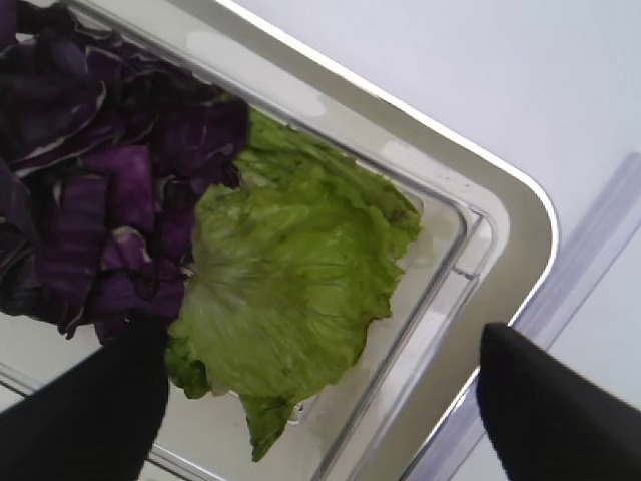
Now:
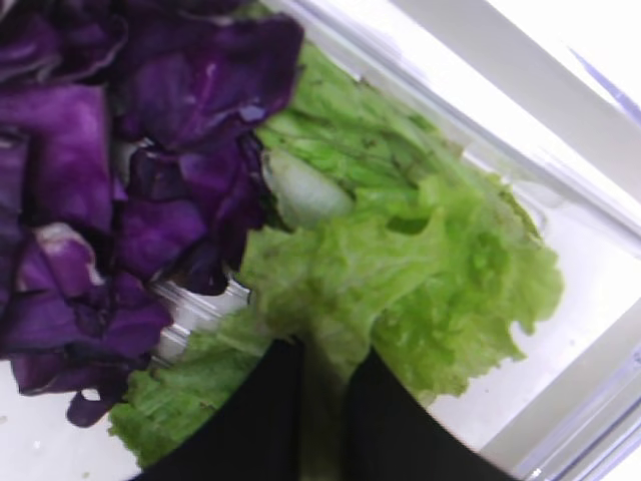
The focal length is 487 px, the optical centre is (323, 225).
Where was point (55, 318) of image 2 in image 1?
[122, 290]
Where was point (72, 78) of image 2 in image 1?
[131, 142]
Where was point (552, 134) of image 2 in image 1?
[417, 149]
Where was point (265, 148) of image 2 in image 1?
[239, 171]
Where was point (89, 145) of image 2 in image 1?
[140, 178]
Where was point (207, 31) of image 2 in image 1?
[200, 110]
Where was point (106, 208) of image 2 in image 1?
[151, 217]
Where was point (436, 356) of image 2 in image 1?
[348, 284]
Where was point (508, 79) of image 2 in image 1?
[383, 119]
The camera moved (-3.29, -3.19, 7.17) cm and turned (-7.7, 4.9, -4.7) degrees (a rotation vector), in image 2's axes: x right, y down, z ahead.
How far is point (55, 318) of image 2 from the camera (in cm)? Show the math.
In image 1: (122, 290)
Lens distortion: small
Corrected for the turn = (122, 290) rotated by (7.7, -4.9, 4.7) degrees = (71, 207)
Parallax in y = 207 - 318 = -111 px
Pixels from centre = 207 - 225 = -18 px
Depth = (focal length · move down - pixels from centre · move ahead) / parallax = (487 · (-3.19) - (-18) · 7.17) / (-111) = (-1553.53 - (-129.06)) / (-111) = -1424.47 / (-111) = 12.8 cm
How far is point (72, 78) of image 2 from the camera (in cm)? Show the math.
In image 1: (131, 142)
Lens distortion: small
Corrected for the turn = (131, 142) rotated by (7.7, -4.9, 4.7) degrees = (84, 49)
Parallax in y = 49 - 78 = -29 px
Pixels from centre = 49 - 225 = -176 px
Depth = (focal length · move down - pixels from centre · move ahead) / parallax = (487 · (-3.19) - (-176) · 7.17) / (-29) = (-1553.53 - (-1261.92)) / (-29) = -291.61 / (-29) = 10.1 cm
